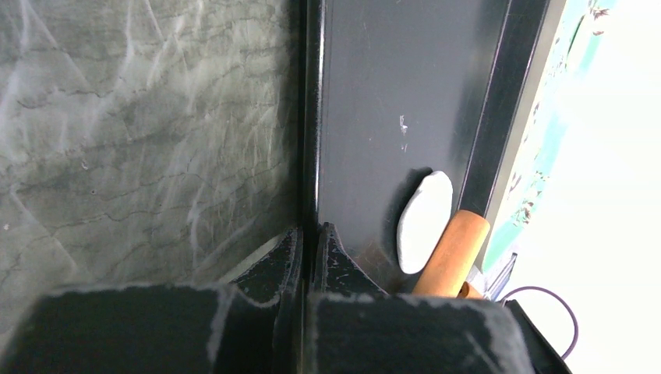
Query: Find out if the surface at 609,103 is farther than 130 cm from the camera
Result: No
Query: Checking: how far is the surface at 291,109 from my camera right now (cm)?
Result: 13.3
Query: How far is the surface at 186,101 away from the surface at 58,132 (cm)?
Result: 3.3
Query: Which one is closer to the lens, the surface at 310,125 or the surface at 58,132, in this image?
Result: surface at 58,132
Query: Is the surface at 402,230 located more distant from the camera compared to the surface at 186,101?
Result: Yes
Query: Tell me the distance from the viewpoint to the surface at 114,259. Use cm.
Result: 10.2
